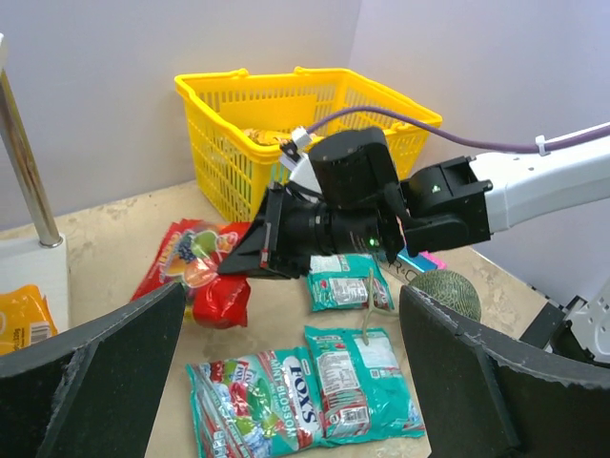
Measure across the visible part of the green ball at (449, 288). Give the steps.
Real size ≈ 9.6 cm
Edges: (423, 273), (480, 306)
Size in the image = √((480 - 423)² + (306 - 273)²) = 66 px
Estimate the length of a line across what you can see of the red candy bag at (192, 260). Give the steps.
Real size ≈ 11.9 cm
Edges: (189, 315), (195, 220)
Size in the image = √((195 - 189)² + (315 - 220)²) = 95 px
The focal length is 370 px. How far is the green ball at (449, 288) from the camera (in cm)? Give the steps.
Depth = focal length · real size / size in the image = 370 · 9.6 / 66 = 53.8 cm
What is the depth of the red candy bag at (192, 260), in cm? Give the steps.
Depth = focal length · real size / size in the image = 370 · 11.9 / 95 = 46.3 cm
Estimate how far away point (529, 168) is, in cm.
31.3
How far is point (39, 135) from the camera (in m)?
0.605
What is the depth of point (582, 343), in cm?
46.7
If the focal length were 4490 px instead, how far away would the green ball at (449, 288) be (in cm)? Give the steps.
Depth = focal length · real size / size in the image = 4490 · 9.6 / 66 = 653.1 cm
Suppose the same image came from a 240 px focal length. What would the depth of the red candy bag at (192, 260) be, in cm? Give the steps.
Depth = focal length · real size / size in the image = 240 · 11.9 / 95 = 30.1 cm
